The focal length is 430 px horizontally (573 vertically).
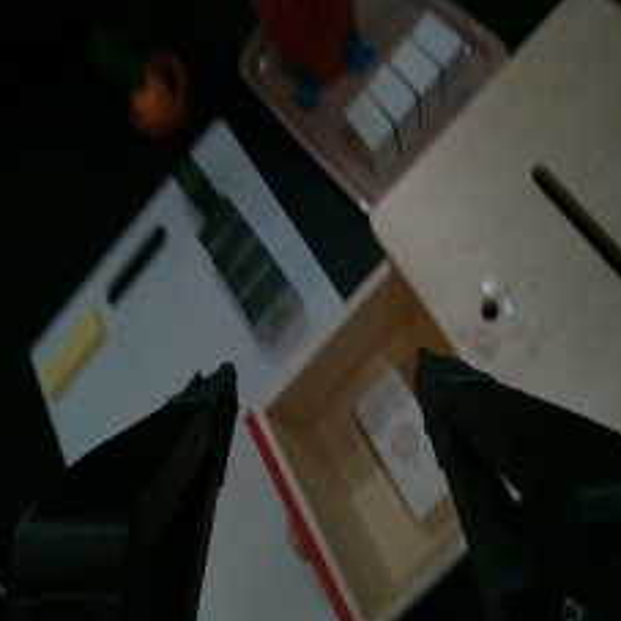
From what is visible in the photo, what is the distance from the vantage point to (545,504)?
0.080 metres

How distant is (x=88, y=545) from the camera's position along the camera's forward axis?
0.226ft

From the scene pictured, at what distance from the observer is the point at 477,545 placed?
0.353ft

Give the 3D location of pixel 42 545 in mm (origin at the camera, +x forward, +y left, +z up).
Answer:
(69, 44, -29)

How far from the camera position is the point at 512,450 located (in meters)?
0.089

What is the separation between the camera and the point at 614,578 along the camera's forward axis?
0.227 ft

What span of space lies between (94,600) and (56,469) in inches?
16.30

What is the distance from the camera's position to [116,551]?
0.226 feet

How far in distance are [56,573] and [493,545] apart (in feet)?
0.313

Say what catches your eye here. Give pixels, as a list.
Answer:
- rice [400,436]
- open wooden drawer [335,482]

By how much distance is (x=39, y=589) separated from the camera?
6.8 cm

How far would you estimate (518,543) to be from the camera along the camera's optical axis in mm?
106

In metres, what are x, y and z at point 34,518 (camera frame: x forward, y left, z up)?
(0.071, 0.047, -0.026)
